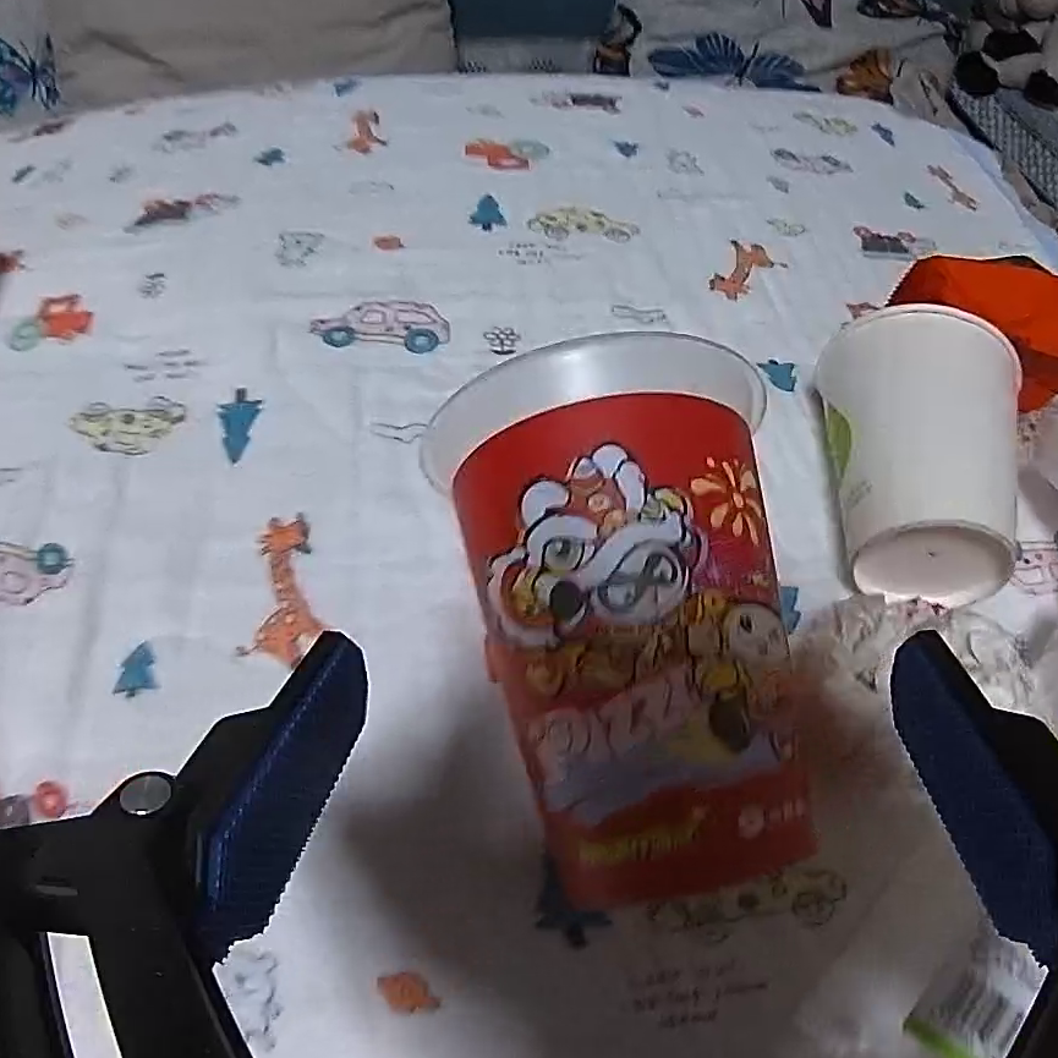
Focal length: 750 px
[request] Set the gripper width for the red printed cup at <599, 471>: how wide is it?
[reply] About 6.3cm
